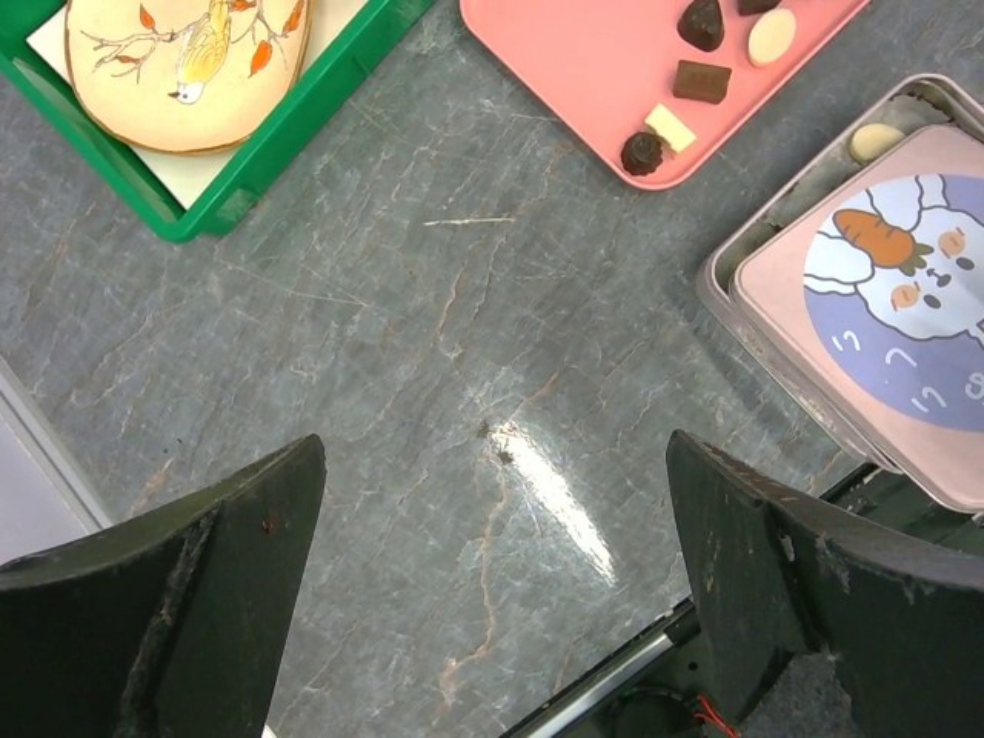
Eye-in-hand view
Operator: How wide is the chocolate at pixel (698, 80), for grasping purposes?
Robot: 25 mm.
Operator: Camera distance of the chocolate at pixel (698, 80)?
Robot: 409 mm.
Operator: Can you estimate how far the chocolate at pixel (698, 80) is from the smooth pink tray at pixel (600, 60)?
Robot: 72 mm.
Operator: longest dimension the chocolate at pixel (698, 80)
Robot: 36 mm.
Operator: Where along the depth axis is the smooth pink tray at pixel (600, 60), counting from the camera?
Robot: 432 mm.
